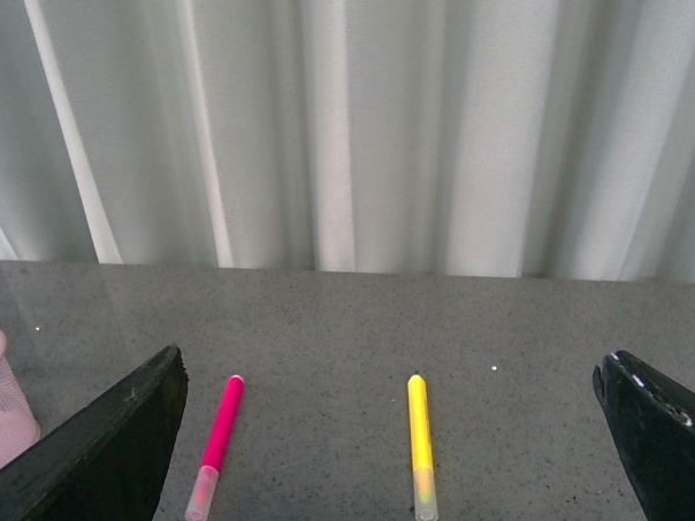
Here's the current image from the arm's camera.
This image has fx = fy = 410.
Prompt: Gripper-to-pink pen seen at x=219, y=451 alignment offset, please. I need it in centimeters.
Response: 10.8 cm to the left, 23.6 cm down

Prompt: Compute the distance along the gripper's forward axis from the finger tips to the yellow marker seen at x=422, y=462. I need it in centimeters.
Response: about 11.9 cm

Prompt: Report the horizontal and vertical correction that brings the gripper in line with the yellow marker seen at x=422, y=462. I need it in centimeters.
Response: 5.5 cm to the right, 23.3 cm down

Prompt: How much farther forward along the gripper's axis is the pink pen seen at x=219, y=451 than the fingertips? I need it in centimeters.
Response: about 13.1 cm

